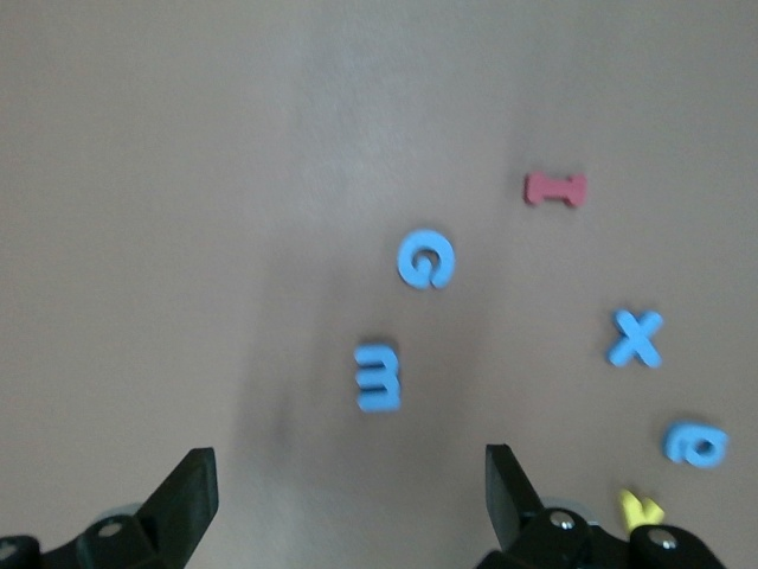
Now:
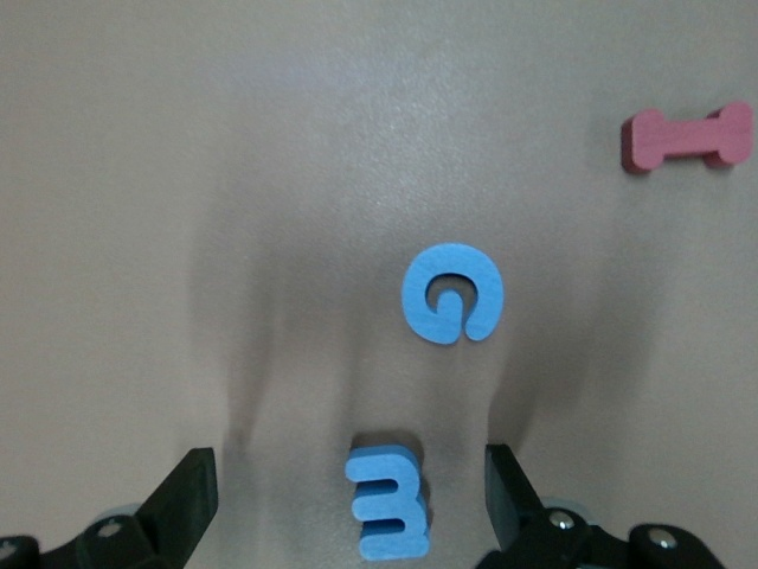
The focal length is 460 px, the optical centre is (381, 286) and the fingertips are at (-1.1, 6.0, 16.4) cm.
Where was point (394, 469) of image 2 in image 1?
[383, 357]
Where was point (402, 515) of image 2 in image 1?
[387, 384]
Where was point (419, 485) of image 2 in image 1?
[399, 369]
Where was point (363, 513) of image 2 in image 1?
[363, 382]
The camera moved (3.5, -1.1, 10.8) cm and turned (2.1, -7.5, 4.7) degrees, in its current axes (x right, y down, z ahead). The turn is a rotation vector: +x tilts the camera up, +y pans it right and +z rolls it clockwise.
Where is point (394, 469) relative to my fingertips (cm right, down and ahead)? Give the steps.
Match in image 1: (383, 357)
Lens distortion: small
Without the rotation = (383, 357) rotated by (-2.1, 7.5, -4.7) degrees = (450, 372)
Disparity in y = 372 - 469 = -97 px
Pixels from centre = 372 - 286 = 86 px
Depth = (focal length × move down - pixels from centre × move ahead) / disparity = (460 × (-1.1) - 86 × 10.8) / (-97) = (-506 - 928.8) / (-97) = -1434.8 / (-97) = 14.8 cm
Right of the camera = (x - centre x) × depth / focal length = (394 - 381) × 14.8 / 460 = 0.4 cm
Down from the camera = (y - centre y) × depth / focal length = (469 - 286) × 14.8 / 460 = 5.9 cm
From the fingertips = (right, down, depth) - fingertips = (0.4, 5.9, 14.8) - (-1.1, 6.0, 16.4) = (1.5, -0.1, -1.6) cm
Between the fingers? yes
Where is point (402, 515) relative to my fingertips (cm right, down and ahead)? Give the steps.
Match in image 1: (387, 384)
Lens distortion: small
Without the rotation = (387, 384) rotated by (-2.1, 7.5, -4.7) degrees = (457, 400)
Disparity in y = 400 - 515 = -115 px
Pixels from centre = 400 - 286 = 114 px
Depth = (focal length × move down - pixels from centre × move ahead) / disparity = (460 × (-1.1) - 114 × 10.8) / (-115) = (-506 - 1231.2) / (-115) = -1737.2 / (-115) = 15.1 cm
Right of the camera = (x - centre x) × depth / focal length = (402 - 381) × 15.1 / 460 = 0.7 cm
Down from the camera = (y - centre y) × depth / focal length = (515 - 286) × 15.1 / 460 = 7.5 cm
From the fingertips = (right, down, depth) - fingertips = (0.7, 7.5, 15.1) - (-1.1, 6.0, 16.4) = (1.8, 1.5, -1.3) cm
Between the fingers? maybe
